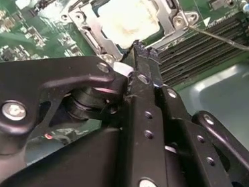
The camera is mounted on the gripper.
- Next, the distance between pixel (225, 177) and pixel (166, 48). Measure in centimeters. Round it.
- Approximately 17 centimeters.
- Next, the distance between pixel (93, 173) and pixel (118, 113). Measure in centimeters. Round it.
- Approximately 4 centimeters.
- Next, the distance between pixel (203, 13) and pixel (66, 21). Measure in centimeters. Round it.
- Approximately 12 centimeters.
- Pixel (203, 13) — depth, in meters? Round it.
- Approximately 0.22 meters.
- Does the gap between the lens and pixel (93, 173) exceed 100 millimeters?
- no
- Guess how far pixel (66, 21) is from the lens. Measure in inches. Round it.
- Looks like 9 inches.
